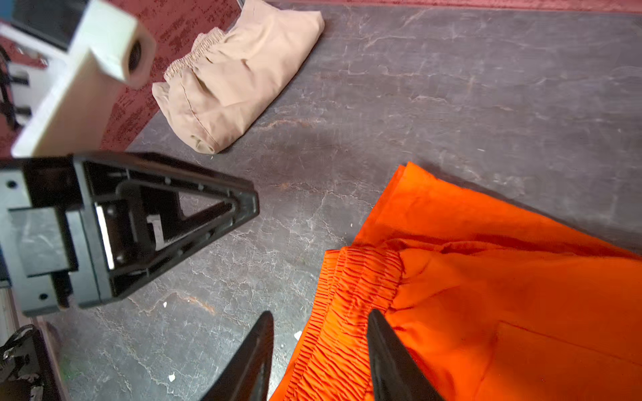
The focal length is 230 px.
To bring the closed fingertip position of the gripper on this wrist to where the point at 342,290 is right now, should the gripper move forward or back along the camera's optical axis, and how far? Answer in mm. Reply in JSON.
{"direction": "forward", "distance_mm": 82}

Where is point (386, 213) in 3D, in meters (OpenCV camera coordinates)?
(0.073, 0.019, 0.239)

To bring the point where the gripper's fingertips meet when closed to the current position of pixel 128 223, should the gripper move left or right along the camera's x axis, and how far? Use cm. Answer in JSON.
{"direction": "left", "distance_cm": 9.0}

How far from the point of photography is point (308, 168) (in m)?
0.308

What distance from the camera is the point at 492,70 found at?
0.912ft

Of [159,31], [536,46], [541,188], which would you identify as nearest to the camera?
[541,188]

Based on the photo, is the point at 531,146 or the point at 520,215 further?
the point at 531,146

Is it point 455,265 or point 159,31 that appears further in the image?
point 159,31

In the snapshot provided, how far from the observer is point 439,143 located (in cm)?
26.3

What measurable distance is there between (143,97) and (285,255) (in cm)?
51.8

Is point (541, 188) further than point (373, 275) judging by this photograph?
Yes

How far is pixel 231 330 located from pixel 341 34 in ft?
1.497

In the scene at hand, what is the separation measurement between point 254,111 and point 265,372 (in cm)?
34.9

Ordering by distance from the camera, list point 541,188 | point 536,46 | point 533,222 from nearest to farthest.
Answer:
point 533,222 < point 541,188 < point 536,46

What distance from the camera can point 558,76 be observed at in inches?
9.83

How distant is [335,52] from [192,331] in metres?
0.436

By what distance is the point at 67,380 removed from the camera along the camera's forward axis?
0.297 metres

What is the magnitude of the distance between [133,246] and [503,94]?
1.209 ft

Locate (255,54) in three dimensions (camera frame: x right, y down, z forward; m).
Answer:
(-0.110, -0.234, 0.402)

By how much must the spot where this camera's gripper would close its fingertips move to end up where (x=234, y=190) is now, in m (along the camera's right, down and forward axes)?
(-0.046, -0.052, 0.035)

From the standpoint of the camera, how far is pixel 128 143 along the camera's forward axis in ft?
1.723

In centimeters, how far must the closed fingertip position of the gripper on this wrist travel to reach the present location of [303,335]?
12.3

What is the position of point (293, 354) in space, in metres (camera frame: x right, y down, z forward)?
(-0.022, 0.136, 0.205)

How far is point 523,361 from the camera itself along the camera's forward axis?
0.483ft

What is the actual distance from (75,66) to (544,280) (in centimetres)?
30.6

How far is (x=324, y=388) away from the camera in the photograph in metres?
0.171

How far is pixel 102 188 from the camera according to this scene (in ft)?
0.323
